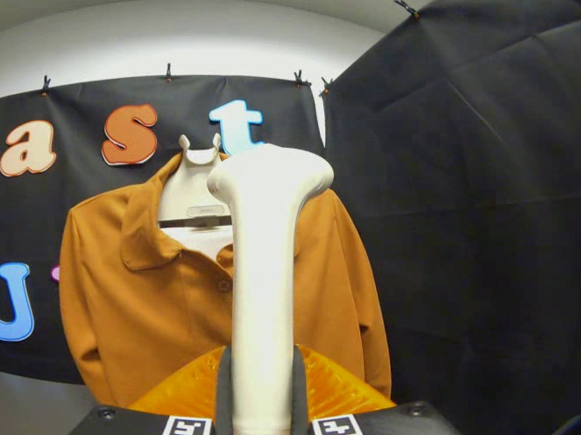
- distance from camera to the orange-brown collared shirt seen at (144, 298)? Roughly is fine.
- 12 in
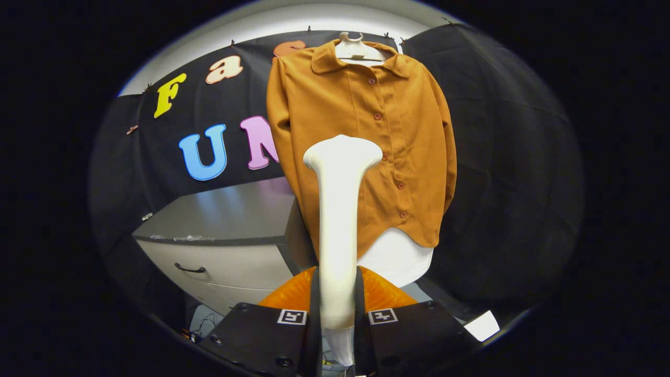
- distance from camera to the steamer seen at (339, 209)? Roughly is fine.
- 5 in
